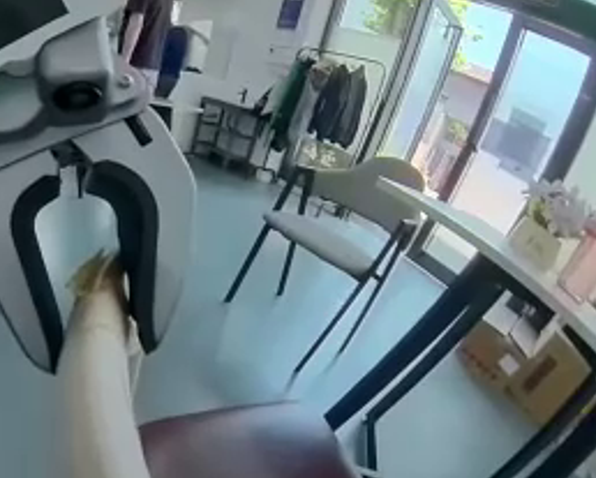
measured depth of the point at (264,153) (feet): 14.7
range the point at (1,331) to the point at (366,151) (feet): 12.3
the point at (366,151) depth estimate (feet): 13.1
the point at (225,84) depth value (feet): 15.1
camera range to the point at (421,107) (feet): 12.7
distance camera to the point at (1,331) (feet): 2.8
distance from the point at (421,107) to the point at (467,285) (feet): 11.8
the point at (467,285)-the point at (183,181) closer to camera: point at (183,181)
